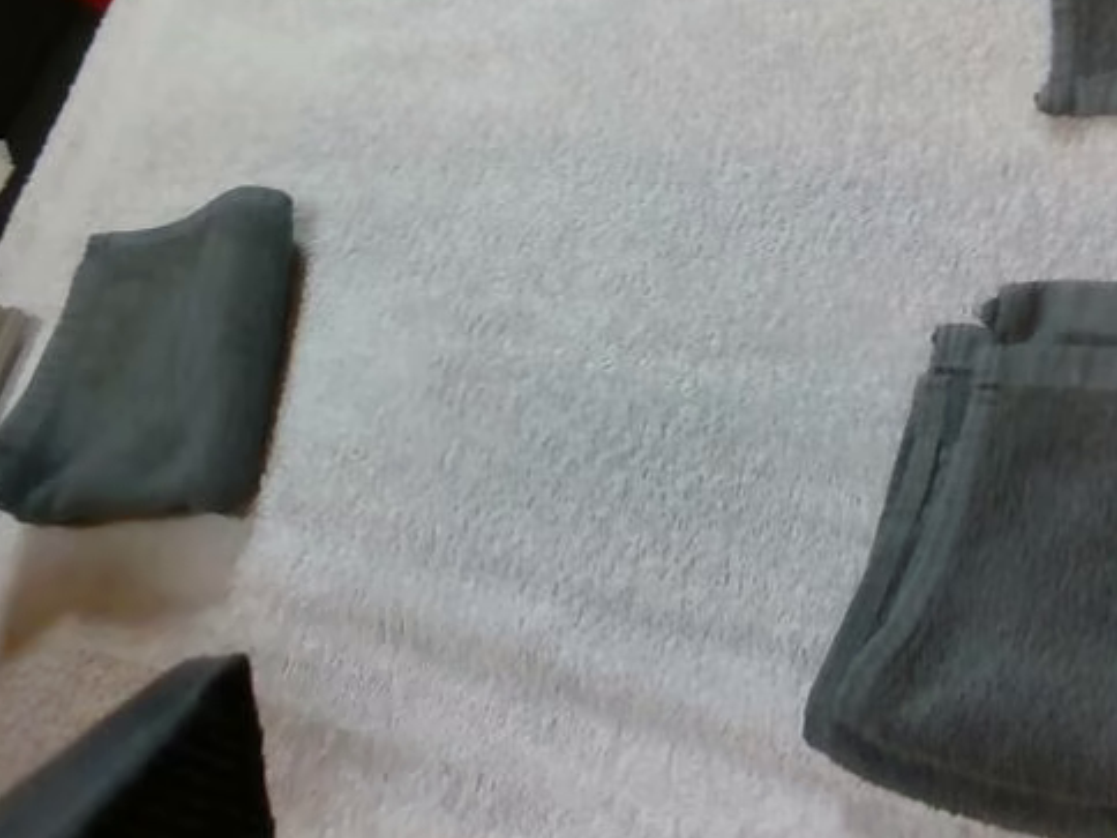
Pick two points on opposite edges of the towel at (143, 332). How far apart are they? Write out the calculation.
Actual size: about 13.6 cm
Edges: (107, 521), (165, 226)
Size in pixels = sqrt((165 - 107)^2 + (521 - 226)^2) = 301 px
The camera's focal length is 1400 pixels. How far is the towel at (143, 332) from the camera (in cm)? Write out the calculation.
Distance = focal length * actual size / size in pixels = 1400 * 13.6 / 301 = 63.3 cm
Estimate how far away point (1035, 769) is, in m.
0.38
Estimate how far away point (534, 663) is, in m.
0.48
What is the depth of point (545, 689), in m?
0.48
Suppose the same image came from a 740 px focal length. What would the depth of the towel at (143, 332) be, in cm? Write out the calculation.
Distance = focal length * actual size / size in pixels = 740 * 13.6 / 301 = 33.4 cm
